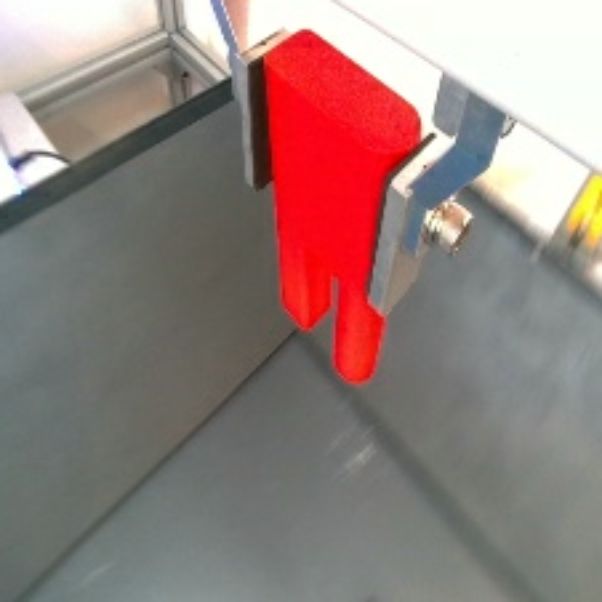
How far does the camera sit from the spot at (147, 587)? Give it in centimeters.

Around 37.1 centimetres.

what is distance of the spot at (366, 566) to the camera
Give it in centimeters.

Around 39.4 centimetres.

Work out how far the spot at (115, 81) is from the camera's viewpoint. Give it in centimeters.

Around 78.8 centimetres.

